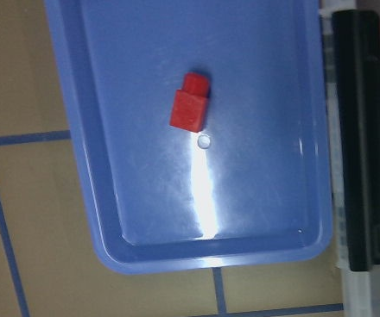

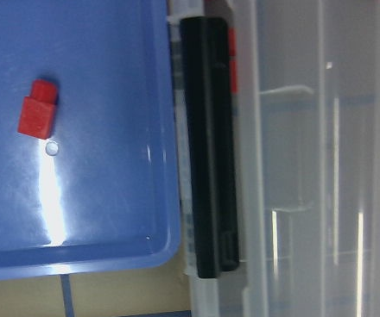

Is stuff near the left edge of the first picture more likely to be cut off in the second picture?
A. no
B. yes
B
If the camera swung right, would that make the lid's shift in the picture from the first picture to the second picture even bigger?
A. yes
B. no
A
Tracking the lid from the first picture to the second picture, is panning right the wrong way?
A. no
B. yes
B
